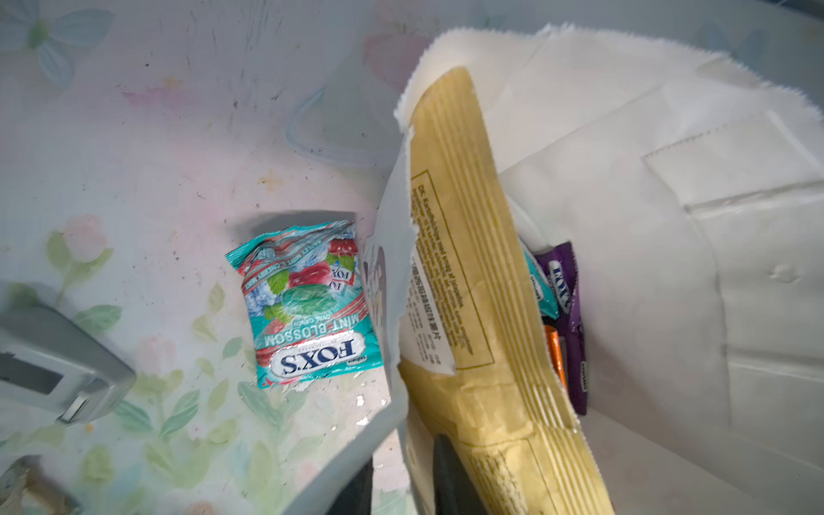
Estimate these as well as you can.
> Which way do you tap the teal packet at (301, 288), left or right in this view, to open the gap between it and the purple packet at (556, 262)?
A: right B: left
B
> With respect to the purple packet at (556, 262), does a rightward slide of the gripper in the camera image move it toward it or away from it?
A: away from it B: toward it
B
